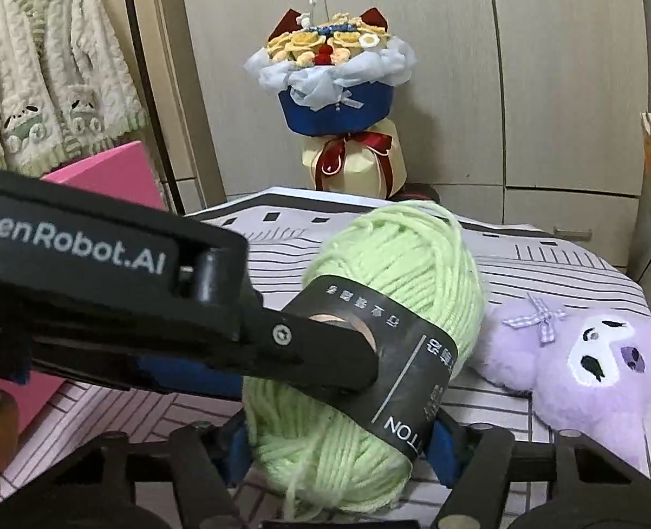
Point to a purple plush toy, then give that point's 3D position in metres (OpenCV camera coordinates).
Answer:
[599, 371], at (0.113, 0.040, 0.134)

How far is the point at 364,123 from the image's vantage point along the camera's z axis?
0.664 meters

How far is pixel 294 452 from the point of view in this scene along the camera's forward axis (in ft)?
0.378

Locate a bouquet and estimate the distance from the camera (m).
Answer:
(339,100), 0.617 m

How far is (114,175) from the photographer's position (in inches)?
10.29

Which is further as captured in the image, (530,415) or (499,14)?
(499,14)

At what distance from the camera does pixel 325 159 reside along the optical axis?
71.9cm

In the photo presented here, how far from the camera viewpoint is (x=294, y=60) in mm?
604

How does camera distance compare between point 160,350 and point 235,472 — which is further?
point 235,472

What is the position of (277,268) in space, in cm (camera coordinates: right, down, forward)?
(-3.8, 0.2, 31.3)

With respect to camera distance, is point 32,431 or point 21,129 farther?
point 21,129

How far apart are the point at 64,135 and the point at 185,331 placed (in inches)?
44.58

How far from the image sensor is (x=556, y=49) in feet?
2.167

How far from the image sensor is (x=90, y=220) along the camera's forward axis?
5.7 centimetres

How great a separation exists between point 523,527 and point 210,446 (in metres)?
0.075

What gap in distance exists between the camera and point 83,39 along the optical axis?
874mm

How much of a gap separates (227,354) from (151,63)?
1.273 metres

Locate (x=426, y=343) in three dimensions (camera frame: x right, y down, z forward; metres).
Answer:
(0.031, 0.024, 0.121)

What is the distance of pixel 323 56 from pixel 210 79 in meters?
0.462

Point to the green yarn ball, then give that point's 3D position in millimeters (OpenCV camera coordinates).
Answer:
(403, 259), at (26, -2, 133)
